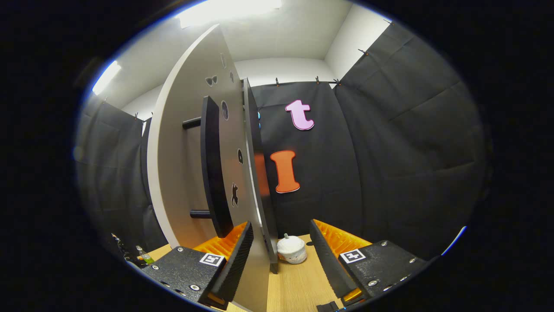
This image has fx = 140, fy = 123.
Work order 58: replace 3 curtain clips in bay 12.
What's the distance from my viewpoint to the small white lidded jar @ (291, 250)? Roughly is fine. That's 48 centimeters.
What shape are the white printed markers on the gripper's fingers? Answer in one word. Square
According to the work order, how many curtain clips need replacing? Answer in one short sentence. The work order says 3 curtain clips need replacing.
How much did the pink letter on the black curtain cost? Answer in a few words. Can't tell from the photo.
Does the spot at pixel (273, 257) appear deeper in the image than the black handle @ (212, 169)? Yes.
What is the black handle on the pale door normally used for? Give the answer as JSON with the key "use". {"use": "pulling the door open or closed"}
